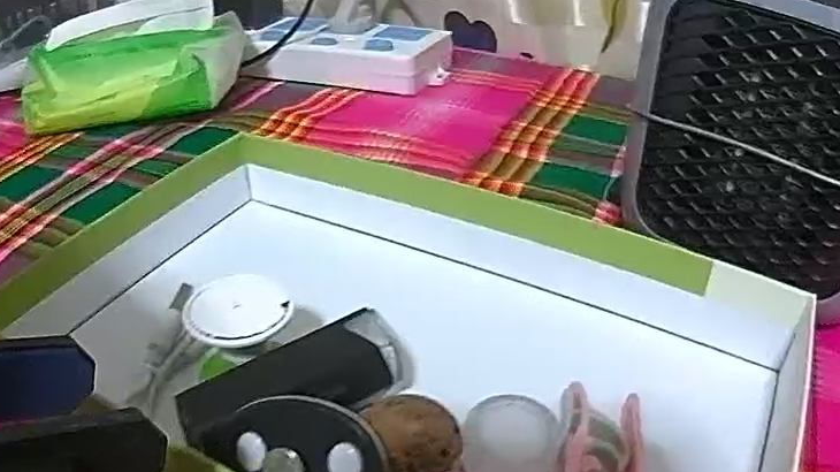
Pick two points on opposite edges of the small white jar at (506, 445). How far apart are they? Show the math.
Actual size ~ 2.5 cm
Edge pixels: (463, 436), (554, 455)
Apparent size = sqrt((554 - 463)**2 + (455 - 436)**2) = 93 px
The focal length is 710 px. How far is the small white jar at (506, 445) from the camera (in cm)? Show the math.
Distance = focal length * actual size / apparent size = 710 * 2.5 / 93 = 19.1 cm
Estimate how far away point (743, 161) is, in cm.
22.4
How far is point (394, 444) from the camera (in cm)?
17.5
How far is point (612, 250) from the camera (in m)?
0.231
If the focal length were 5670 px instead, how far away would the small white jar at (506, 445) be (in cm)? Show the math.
Distance = focal length * actual size / apparent size = 5670 * 2.5 / 93 = 152.4 cm
